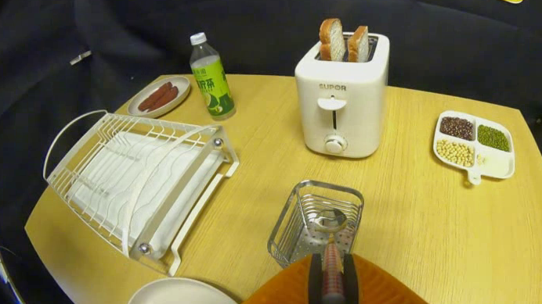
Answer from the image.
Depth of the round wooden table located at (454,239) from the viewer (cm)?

24.9

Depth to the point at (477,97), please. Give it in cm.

52.5

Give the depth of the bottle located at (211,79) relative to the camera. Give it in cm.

47.3

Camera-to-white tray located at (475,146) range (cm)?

32.3

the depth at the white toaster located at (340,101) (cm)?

31.1

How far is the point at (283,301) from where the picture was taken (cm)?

9.0

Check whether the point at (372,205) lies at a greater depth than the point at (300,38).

no

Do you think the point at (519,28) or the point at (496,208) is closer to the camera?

point at (496,208)

